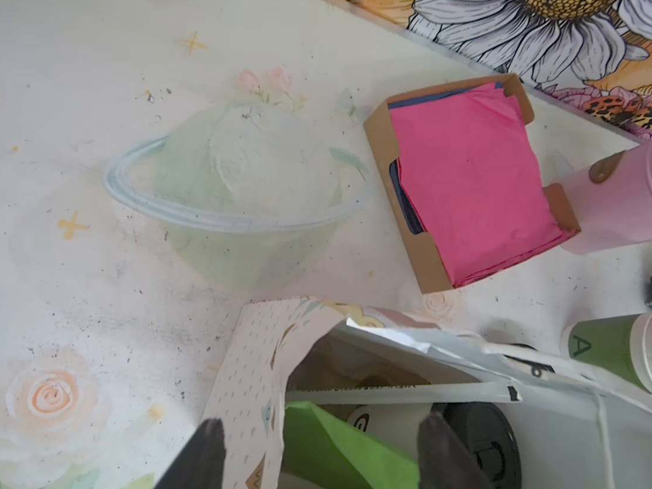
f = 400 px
The picture puts the surface at (189, 110) at a depth of 41.0 cm.
The picture puts the surface at (67, 311) at a depth of 34.5 cm.
The picture puts the surface at (450, 435) at a depth of 8.9 cm.
The picture puts the surface at (380, 282) at a depth of 44.8 cm.
The picture puts the surface at (159, 206) at a depth of 38.4 cm.
The picture puts the surface at (234, 228) at a depth of 40.5 cm.
Taking depth into account, the surface at (234, 228) and the surface at (67, 311) are 15.8 cm apart.
